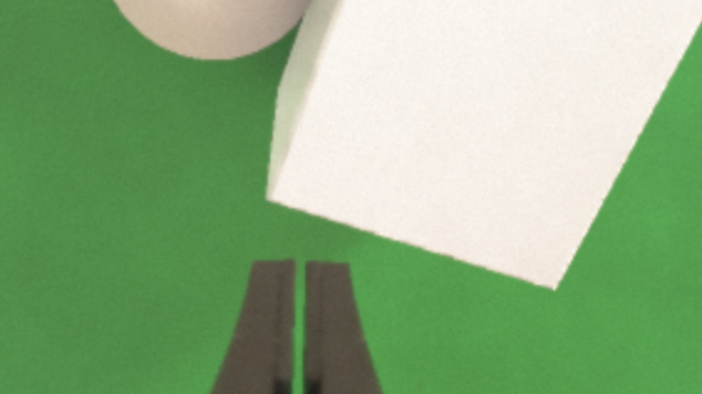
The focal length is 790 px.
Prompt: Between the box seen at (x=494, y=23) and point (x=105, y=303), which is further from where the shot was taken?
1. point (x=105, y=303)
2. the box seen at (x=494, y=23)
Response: 1. point (x=105, y=303)

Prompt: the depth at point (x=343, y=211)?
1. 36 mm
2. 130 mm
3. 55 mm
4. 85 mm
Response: 2. 130 mm

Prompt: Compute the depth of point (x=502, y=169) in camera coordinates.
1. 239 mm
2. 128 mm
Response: 2. 128 mm

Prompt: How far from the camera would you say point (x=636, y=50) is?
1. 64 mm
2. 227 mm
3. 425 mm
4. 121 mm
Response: 4. 121 mm

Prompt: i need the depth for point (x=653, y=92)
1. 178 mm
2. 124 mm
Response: 2. 124 mm

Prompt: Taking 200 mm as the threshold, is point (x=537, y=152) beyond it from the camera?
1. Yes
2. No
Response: 2. No

